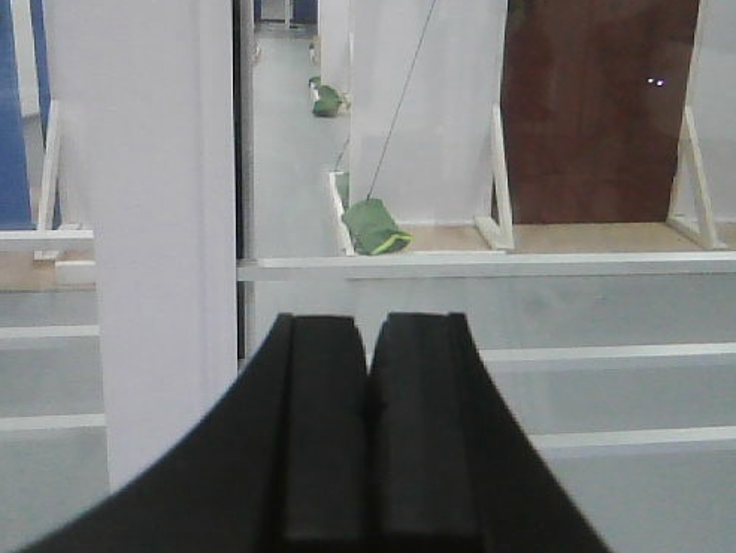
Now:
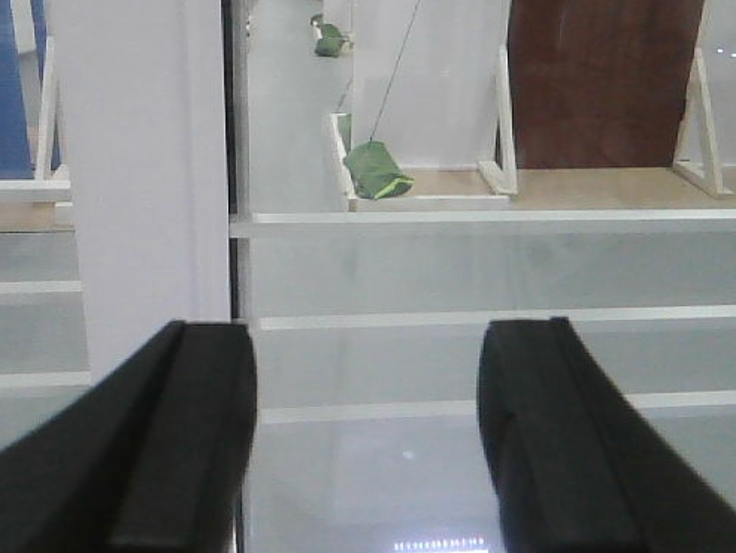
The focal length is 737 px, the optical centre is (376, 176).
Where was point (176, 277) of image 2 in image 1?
[188, 322]
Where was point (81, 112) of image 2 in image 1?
[102, 167]
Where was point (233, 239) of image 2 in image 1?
[240, 282]
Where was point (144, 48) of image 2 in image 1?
[162, 107]
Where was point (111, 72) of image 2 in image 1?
[131, 130]
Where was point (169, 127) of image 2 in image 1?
[184, 180]
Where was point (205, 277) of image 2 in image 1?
[215, 322]
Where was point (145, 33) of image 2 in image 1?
[164, 94]
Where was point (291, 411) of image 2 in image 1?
hidden
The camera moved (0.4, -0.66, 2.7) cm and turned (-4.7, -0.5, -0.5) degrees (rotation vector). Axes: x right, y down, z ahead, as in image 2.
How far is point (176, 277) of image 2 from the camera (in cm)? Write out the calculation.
Same point in image 1: (188, 322)
Lens distortion: small
Without the rotation = (188, 322) rotated by (4.7, 0.5, 0.5) degrees = (196, 258)
Parallax in x = 196 - 176 = 20 px
Pixels from centre = 196 - 376 = -180 px
Depth = (focal length * move right - pixels from centre * move ahead) / parallax = (737 * 0.4 - (-180) * 2.7) / 20 = (294.8 - (-486)) / 20 = 780.8 / 20 = 39.0 cm
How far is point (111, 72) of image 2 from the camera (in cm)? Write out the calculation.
Same point in image 1: (131, 130)
Lens distortion: small
Without the rotation = (131, 130) rotated by (4.7, 0.5, 0.5) degrees = (137, 67)
Parallax in x = 137 - 111 = 26 px
Pixels from centre = 137 - 376 = -239 px
Depth = (focal length * move right - pixels from centre * move ahead) / parallax = (737 * 0.4 - (-239) * 2.7) / 26 = (294.8 - (-645.3)) / 26 = 940.1 / 26 = 36.2 cm
